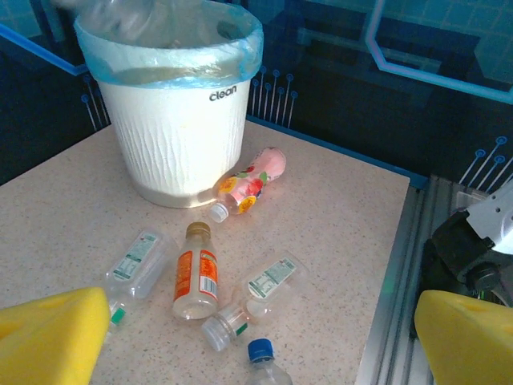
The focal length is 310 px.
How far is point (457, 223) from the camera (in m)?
0.414
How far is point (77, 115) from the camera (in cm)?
69.1
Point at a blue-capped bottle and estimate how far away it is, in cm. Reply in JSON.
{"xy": [266, 373], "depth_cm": 36.1}
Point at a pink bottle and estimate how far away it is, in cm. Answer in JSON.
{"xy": [239, 192], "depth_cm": 55.0}
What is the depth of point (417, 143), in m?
0.703
